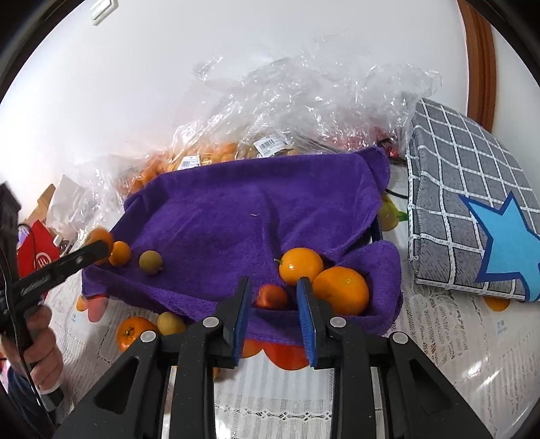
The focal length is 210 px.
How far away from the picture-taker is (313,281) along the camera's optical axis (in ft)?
0.476

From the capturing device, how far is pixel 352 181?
0.222 metres

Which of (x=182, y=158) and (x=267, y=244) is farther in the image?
(x=182, y=158)

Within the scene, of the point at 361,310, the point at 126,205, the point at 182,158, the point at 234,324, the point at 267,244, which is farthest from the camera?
the point at 182,158

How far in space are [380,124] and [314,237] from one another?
0.186 meters

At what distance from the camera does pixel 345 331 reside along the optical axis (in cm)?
7.2

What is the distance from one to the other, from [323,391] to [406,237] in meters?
0.159

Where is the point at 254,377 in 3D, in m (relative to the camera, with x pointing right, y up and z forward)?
(-0.013, -0.106, 0.121)

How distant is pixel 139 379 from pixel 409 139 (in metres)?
0.325

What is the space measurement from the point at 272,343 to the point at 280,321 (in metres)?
0.036

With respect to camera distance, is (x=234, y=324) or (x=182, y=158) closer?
(x=234, y=324)

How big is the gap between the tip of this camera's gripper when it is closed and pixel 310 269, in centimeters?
3.2

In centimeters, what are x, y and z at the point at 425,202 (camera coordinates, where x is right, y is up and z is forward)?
(15.7, 2.8, 17.2)

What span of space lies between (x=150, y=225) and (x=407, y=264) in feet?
1.088

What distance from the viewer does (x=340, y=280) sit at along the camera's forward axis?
0.128 m

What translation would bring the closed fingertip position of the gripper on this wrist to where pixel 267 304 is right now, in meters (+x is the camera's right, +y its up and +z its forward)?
(-0.005, -0.014, 0.006)

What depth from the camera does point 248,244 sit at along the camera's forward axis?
0.208 metres

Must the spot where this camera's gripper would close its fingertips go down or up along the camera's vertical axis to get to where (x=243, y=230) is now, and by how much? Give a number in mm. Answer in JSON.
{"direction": "up", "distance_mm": 35}

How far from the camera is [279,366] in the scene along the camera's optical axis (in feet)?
0.411

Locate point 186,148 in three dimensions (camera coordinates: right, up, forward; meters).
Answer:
(-0.176, 0.163, 0.373)

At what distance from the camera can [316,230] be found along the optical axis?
0.202 metres

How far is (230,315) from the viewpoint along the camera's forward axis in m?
0.084

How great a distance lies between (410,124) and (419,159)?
56mm

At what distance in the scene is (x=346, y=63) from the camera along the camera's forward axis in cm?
18.9

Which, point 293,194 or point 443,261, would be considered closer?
point 443,261

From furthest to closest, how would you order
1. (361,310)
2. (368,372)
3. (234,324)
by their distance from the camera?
(361,310) → (234,324) → (368,372)

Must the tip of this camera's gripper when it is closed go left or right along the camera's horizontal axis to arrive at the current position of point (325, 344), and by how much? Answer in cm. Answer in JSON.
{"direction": "right", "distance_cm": 1.9}
